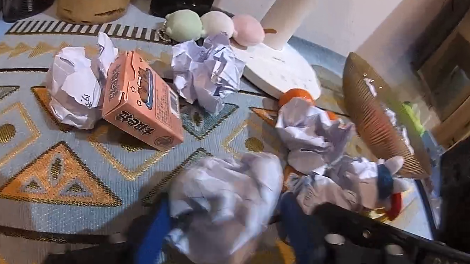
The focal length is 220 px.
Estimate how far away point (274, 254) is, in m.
0.135
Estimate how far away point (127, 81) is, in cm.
9.9
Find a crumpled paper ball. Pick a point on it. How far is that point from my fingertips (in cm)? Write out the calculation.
Where the fingertips would meet: at (225, 196), depth ≈ 13.1 cm
Crumpled paper ball: at (225, 204), depth ≈ 9.2 cm
Ahead = object depth - fingertip depth = 9.2 - 13.1 = -3.9 cm
Right of the fingertips ≈ 0.0 cm
Down from the fingertips ≈ -0.7 cm
Total distance = sqrt(ahead^2 + right^2 + down^2) = sqrt((-3.9)^2 + 0.0^2 + (-0.7)^2) = 4.0 cm
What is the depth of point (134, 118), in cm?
10.5
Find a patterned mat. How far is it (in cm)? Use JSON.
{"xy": [52, 151], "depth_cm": 10.4}
